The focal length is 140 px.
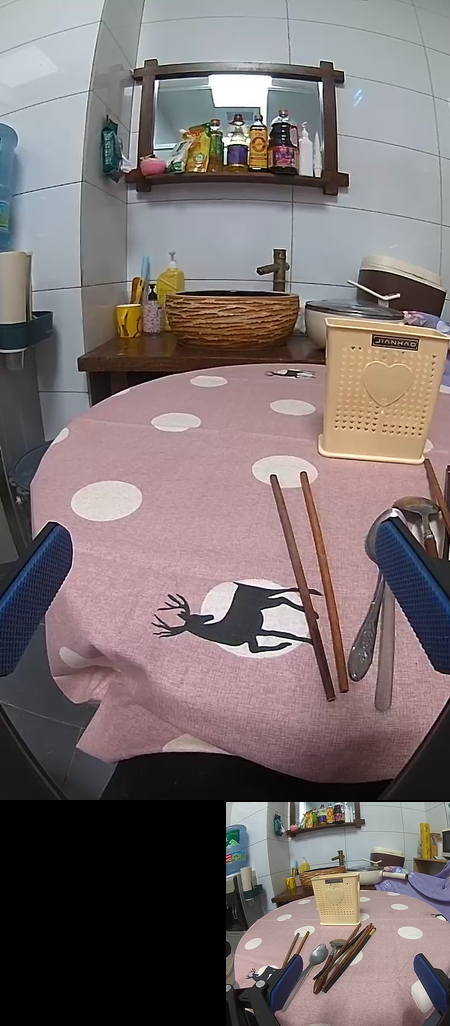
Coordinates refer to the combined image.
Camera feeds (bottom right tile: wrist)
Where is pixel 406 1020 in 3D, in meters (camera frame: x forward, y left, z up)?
(0.132, -0.090, -0.153)

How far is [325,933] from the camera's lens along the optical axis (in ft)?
1.336

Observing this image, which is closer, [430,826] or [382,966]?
[382,966]

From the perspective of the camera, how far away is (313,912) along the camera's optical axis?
578 millimetres

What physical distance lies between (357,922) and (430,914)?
0.276 metres

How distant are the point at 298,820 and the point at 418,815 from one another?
1284 millimetres

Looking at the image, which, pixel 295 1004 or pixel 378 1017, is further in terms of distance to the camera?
pixel 295 1004

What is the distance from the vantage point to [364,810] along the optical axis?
1063 mm

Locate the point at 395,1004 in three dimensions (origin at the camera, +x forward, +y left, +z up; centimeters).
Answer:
(16.3, -8.3, -14.1)

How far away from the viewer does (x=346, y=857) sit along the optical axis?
1.277m

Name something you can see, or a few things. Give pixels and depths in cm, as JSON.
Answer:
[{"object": "pink dotted cloth", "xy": [391, 949], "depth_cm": 29.3}, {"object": "wooden-handled spoon", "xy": [319, 985], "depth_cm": 21.6}, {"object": "cream perforated utensil holder", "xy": [336, 902], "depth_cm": 41.2}, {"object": "rice cooker", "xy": [387, 856], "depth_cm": 100.4}]

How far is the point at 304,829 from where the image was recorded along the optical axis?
1.117 metres

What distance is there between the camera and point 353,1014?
6.43 inches

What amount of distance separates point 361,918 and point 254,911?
3.092 ft

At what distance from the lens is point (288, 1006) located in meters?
0.186

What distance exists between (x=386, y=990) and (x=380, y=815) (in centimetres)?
145.0

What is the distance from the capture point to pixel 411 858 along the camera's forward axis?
1201 mm

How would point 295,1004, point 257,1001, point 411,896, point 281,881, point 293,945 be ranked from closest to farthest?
point 257,1001 < point 295,1004 < point 293,945 < point 411,896 < point 281,881
